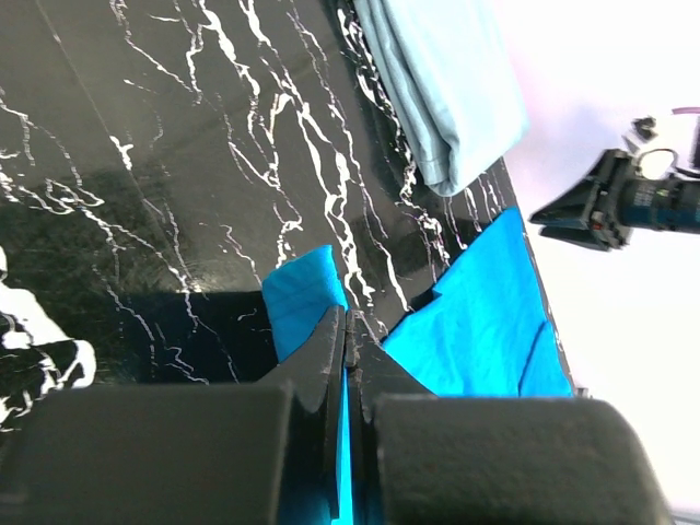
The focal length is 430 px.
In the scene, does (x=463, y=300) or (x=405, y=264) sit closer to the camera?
(x=405, y=264)

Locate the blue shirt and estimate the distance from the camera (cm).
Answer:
(481, 317), 45.9 cm

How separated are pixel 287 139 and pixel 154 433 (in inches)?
10.62

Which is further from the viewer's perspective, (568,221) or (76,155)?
(568,221)

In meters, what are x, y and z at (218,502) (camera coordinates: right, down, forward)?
(-0.009, 0.016, 0.029)

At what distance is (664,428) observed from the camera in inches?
28.89

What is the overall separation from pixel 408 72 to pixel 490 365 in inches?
12.08

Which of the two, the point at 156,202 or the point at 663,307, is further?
the point at 663,307

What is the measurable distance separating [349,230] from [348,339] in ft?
0.69

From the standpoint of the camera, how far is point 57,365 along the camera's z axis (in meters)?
0.17

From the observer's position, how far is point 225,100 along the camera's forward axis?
0.813ft

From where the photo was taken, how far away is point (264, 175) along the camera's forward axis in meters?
0.26

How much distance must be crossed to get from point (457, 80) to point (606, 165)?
0.23 m

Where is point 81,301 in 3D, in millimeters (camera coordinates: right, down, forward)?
(-112, 14, 176)

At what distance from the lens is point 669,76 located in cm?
51.9

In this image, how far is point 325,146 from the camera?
0.31 metres

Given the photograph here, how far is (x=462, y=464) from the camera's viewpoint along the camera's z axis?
0.03m

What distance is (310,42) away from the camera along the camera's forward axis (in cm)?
31.5
